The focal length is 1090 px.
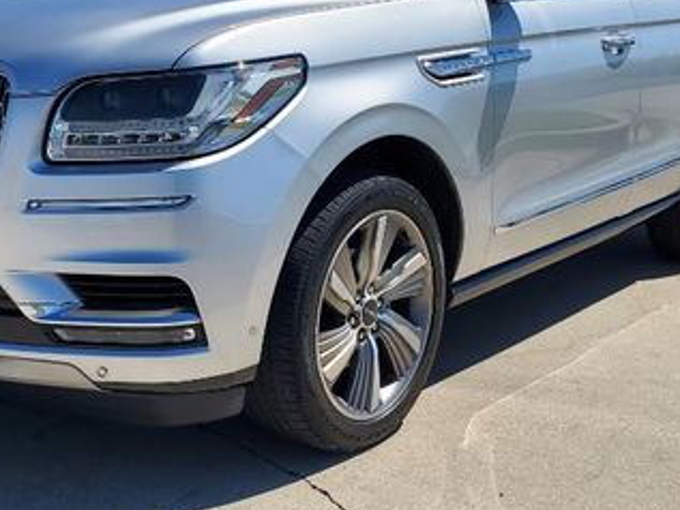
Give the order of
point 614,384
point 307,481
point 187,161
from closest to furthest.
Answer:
1. point 187,161
2. point 307,481
3. point 614,384

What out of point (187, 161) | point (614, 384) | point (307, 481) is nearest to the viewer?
point (187, 161)

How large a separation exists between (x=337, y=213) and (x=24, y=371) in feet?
3.16

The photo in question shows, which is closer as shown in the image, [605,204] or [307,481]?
[307,481]

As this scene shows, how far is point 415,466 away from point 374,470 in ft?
0.43

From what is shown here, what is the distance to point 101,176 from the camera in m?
2.71

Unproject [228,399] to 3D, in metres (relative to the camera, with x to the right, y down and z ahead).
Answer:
(-0.30, 0.39, 2.97)

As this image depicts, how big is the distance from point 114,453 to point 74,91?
1221 mm

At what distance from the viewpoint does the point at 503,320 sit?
195 inches

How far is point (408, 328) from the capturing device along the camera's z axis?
355 centimetres

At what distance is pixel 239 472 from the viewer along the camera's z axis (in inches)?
129

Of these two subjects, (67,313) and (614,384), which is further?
(614,384)

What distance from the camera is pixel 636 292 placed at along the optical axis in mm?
5521

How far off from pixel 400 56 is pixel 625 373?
65.6 inches

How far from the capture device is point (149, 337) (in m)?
2.79

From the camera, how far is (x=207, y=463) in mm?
3333

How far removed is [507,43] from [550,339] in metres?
1.41

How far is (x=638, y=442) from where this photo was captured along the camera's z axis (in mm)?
3594

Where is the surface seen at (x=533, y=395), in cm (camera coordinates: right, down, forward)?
(68, 50, 399)

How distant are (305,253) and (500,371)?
4.86 feet

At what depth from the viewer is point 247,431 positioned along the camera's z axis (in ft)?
11.8

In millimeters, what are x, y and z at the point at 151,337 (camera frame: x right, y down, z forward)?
(-487, 213, 2792)
